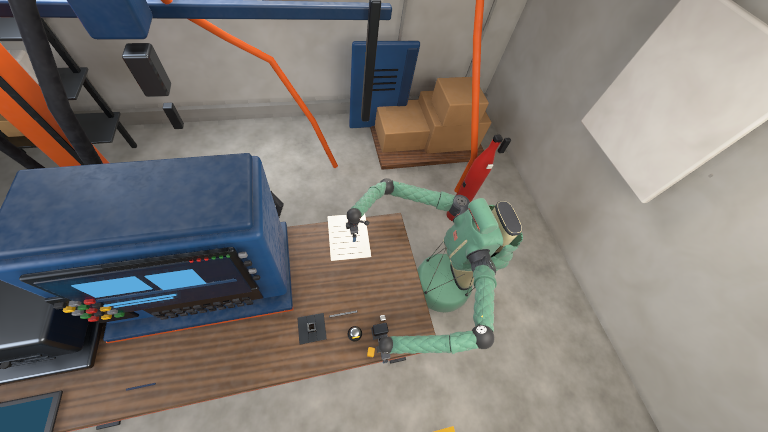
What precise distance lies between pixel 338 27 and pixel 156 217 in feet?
9.483

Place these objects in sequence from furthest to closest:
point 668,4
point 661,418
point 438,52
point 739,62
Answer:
point 438,52, point 661,418, point 668,4, point 739,62

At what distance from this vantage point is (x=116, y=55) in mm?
3106

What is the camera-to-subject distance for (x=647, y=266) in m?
2.579

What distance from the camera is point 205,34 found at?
3.116 metres

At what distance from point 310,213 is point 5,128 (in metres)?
2.675

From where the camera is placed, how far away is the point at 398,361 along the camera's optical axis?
267.3cm

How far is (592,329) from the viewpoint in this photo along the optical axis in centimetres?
304.8

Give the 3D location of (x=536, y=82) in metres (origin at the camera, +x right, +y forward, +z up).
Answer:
(1.681, 3.530, 1.472)

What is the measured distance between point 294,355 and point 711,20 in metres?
3.114

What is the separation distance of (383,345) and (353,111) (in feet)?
9.329

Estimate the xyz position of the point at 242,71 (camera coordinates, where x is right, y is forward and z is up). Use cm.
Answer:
(-155.1, 350.9, 158.4)

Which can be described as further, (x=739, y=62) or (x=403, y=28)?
(x=403, y=28)

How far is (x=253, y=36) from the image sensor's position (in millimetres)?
3226

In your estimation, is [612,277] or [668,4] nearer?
[668,4]

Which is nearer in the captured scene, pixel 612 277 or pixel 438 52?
pixel 612 277

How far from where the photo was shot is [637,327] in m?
2.726

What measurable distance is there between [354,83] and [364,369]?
281.0cm

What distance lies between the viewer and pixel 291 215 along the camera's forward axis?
3.311 meters

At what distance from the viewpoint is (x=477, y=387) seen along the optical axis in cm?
266.5

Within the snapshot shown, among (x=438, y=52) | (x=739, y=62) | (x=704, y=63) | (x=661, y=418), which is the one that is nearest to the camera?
(x=739, y=62)

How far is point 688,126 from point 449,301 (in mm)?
2046

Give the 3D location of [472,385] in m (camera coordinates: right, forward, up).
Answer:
(0.737, 2.668, -1.412)
